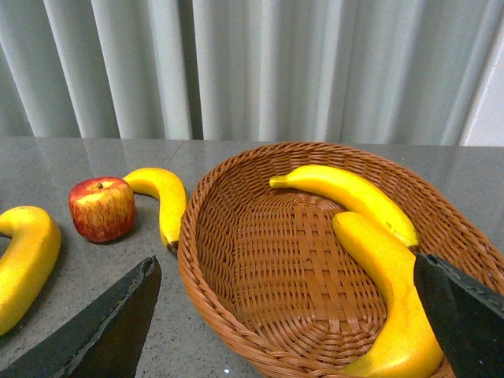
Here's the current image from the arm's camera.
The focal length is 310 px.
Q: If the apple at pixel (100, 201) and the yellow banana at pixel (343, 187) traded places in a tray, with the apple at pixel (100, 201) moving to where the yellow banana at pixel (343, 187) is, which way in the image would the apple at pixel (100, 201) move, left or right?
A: right
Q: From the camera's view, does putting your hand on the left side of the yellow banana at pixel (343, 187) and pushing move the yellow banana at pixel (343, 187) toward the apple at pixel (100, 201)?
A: no
